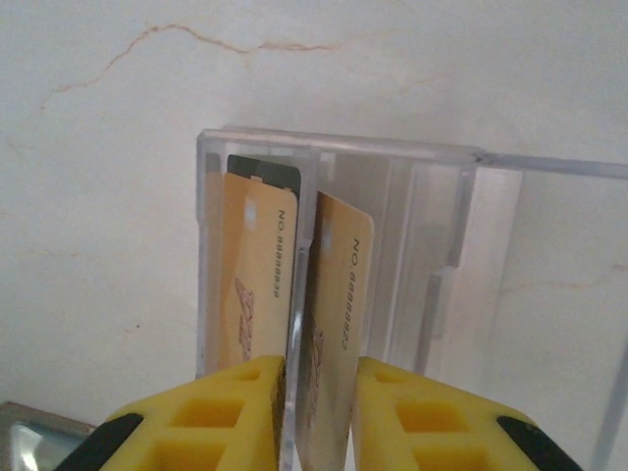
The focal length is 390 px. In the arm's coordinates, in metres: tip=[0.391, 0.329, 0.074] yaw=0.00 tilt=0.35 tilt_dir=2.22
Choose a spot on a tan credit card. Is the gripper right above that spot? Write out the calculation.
Tan credit card: pixel (339, 313)
Spot straight below the gripper: (317, 373)
Offset right in the picture: about 0.006 m
Offset up in the picture: about 0.018 m
Picture right, in the arm's axes = (cos(yaw), sin(yaw)) = (cos(0.00), sin(0.00)) = (1.000, 0.000)
Picture up, in the arm's axes = (-sin(yaw), cos(yaw)) = (0.000, 1.000)
Move = offset right * picture right + offset up * picture up = 0.006 * (1.000, 0.000) + 0.018 * (0.000, 1.000) = (0.006, 0.018) m
Target = tip + move = (0.391, 0.329) + (0.006, 0.018) = (0.397, 0.347) m
Distance to move = sqrt(0.006^2 + 0.018^2) = 0.019 m
Lined up (within 0.02 m)? 0.019 < 0.02, so yes
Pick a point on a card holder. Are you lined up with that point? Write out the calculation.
Card holder: pixel (392, 245)
Spot straight below the gripper: (317, 373)
Offset right in the picture: about 0.016 m
Offset up in the picture: about 0.021 m
Picture right, in the arm's axes = (cos(yaw), sin(yaw)) = (cos(0.00), sin(0.00)) = (1.000, 0.000)
Picture up, in the arm's axes = (-sin(yaw), cos(yaw)) = (0.000, 1.000)
Move = offset right * picture right + offset up * picture up = 0.016 * (1.000, 0.000) + 0.021 * (0.000, 1.000) = (0.016, 0.021) m
Target = tip + move = (0.391, 0.329) + (0.016, 0.021) = (0.407, 0.350) m
Distance to move = sqrt(0.016^2 + 0.021^2) = 0.026 m
Lined up (within 0.02 m)? 0.026 >= 0.02, so no
